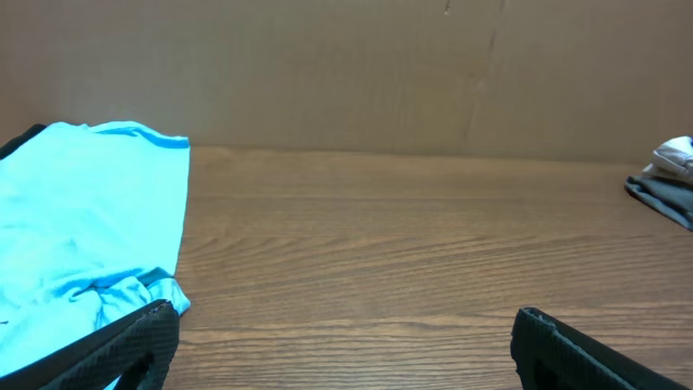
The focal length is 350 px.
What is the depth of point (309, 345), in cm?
28.1
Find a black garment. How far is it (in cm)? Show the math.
Position in the image: (665, 194)
Edges: (656, 210), (673, 180)
Size in the image = sqrt((673 - 656)**2 + (210 - 180)**2) = 34 px
Actual size ~ 5.7 cm
Depth = focal length * actual size / size in the image = 350 * 5.7 / 34 = 58.7 cm
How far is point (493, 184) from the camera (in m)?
0.588
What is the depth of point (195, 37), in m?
0.504
